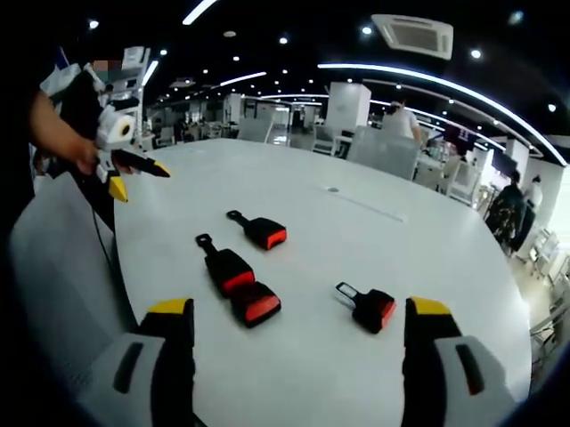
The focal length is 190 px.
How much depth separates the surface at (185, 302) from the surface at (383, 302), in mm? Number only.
100
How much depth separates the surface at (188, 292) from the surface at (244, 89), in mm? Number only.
5291
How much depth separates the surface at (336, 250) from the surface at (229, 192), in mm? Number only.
180
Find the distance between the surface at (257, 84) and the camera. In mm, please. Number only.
5465
